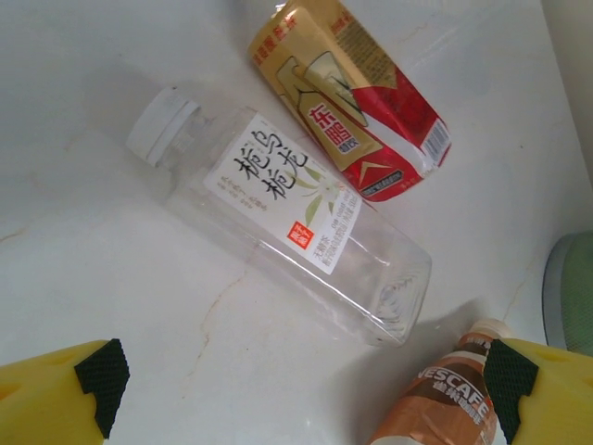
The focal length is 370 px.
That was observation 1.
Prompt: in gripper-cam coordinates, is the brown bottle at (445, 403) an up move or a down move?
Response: down

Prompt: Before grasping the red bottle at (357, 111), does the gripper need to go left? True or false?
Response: false

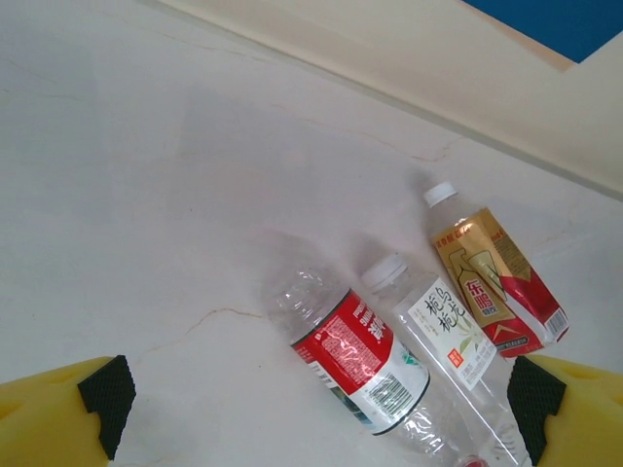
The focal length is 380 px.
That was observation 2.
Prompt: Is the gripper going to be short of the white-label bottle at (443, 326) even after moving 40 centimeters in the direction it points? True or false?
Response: false

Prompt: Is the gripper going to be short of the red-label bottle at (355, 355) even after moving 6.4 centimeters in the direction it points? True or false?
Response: true

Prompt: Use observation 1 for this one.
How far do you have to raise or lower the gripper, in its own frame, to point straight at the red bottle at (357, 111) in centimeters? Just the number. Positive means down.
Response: -3.6

